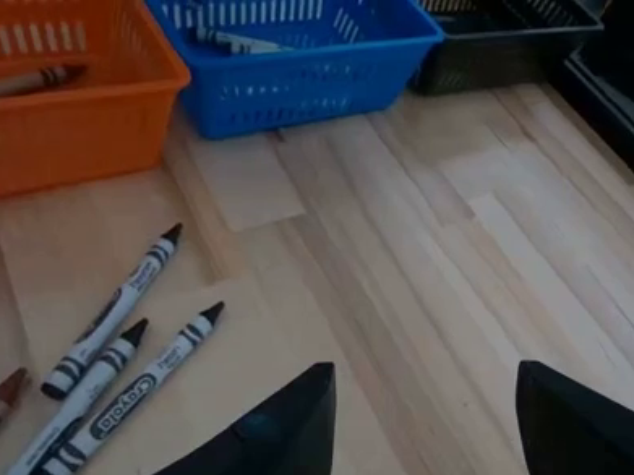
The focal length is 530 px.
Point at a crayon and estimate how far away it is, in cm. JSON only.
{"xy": [85, 349], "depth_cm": 19.8}
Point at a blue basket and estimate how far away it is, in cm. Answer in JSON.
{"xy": [341, 29], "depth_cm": 36.3}
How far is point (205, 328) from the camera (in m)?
0.22
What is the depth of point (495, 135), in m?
0.36
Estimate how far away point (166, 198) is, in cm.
25.4
